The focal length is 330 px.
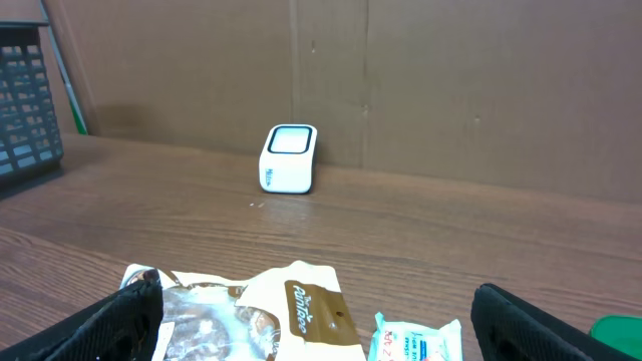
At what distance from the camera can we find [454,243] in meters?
0.419

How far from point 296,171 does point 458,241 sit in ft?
0.865

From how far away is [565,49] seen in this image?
1.499 ft

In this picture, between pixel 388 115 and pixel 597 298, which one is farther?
pixel 388 115

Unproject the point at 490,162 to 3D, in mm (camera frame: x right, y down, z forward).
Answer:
(295, -28, 556)

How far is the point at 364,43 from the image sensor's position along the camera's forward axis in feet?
1.816

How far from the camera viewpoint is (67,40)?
825mm

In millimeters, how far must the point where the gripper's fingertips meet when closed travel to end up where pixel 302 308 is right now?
218

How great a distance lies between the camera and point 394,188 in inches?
22.39

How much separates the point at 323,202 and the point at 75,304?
338 mm

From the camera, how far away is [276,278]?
1.092 feet

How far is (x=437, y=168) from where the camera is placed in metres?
0.595

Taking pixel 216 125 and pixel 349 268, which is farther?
pixel 216 125

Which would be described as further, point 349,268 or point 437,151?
point 437,151

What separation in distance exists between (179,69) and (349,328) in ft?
2.195

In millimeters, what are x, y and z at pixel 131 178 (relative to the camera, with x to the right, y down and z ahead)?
(-361, 0, 628)

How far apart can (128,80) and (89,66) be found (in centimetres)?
13.6

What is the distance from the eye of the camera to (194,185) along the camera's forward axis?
59.4 cm

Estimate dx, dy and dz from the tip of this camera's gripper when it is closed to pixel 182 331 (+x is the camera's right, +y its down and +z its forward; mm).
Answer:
(-114, 93, 176)

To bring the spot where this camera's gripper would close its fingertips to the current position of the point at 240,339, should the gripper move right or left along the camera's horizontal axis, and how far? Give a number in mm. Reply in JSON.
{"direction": "left", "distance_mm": 65}

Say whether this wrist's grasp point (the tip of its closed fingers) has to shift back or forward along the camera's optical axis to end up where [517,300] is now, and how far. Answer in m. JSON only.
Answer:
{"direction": "back", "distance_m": 0.017}

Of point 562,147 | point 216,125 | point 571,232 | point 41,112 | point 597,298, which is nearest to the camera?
point 597,298

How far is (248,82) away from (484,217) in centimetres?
50.4

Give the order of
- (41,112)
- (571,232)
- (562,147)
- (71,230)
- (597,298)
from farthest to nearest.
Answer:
1. (41,112)
2. (562,147)
3. (71,230)
4. (571,232)
5. (597,298)

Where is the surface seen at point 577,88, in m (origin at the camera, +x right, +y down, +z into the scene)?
(0.378, -0.132, 0.470)

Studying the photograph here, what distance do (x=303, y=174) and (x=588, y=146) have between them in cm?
44.3

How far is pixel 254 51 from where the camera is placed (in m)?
0.637
